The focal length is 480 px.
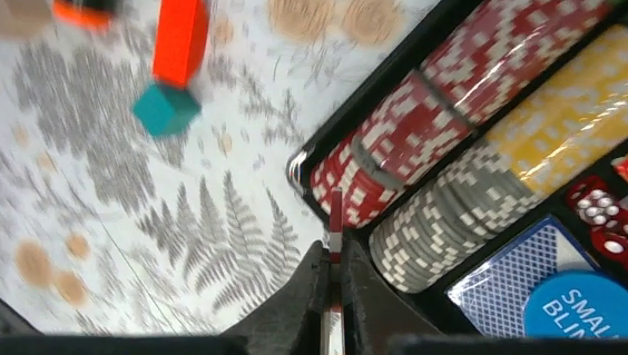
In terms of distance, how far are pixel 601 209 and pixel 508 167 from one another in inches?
1.95

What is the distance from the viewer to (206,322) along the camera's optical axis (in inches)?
13.39

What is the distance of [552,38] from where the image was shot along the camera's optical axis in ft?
0.609

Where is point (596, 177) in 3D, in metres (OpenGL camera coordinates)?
(0.125, 0.000, -0.205)

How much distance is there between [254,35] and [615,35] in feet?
0.606

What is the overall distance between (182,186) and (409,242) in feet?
0.555

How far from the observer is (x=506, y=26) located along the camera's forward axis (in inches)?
7.41

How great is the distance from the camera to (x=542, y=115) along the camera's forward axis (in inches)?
7.52

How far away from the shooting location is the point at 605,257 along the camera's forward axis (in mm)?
211

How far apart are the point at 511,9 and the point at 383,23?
0.262ft

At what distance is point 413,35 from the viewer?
0.216 metres

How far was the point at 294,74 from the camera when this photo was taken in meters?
0.278

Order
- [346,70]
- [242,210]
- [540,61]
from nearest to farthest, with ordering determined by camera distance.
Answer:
[540,61] → [346,70] → [242,210]

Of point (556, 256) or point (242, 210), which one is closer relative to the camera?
point (556, 256)

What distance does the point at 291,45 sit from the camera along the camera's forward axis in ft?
0.905

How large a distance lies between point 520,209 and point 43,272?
0.367 metres

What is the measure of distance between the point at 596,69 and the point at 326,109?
138mm

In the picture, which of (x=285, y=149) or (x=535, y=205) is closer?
(x=535, y=205)

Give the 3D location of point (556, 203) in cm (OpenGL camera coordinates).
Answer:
(11.0, -1.2, -21.3)

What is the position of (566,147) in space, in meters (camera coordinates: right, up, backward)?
(0.101, 0.012, -0.188)

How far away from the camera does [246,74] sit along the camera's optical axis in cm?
29.0

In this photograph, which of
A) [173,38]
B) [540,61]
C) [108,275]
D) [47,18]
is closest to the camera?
[540,61]

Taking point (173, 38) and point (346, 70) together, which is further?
point (173, 38)
